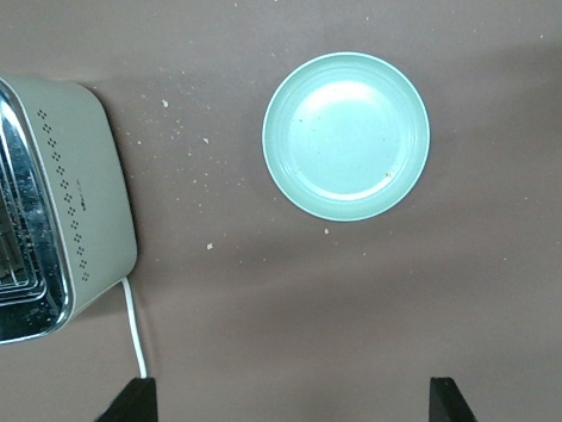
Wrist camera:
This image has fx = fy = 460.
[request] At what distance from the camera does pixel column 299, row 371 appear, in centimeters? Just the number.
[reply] 62.7
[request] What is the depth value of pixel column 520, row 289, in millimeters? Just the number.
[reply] 581
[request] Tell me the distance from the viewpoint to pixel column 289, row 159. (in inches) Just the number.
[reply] 22.3
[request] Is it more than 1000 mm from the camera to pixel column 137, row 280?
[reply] Nope.
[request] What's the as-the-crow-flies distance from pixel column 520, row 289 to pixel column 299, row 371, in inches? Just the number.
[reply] 12.5
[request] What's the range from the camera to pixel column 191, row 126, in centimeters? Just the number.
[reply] 57.7
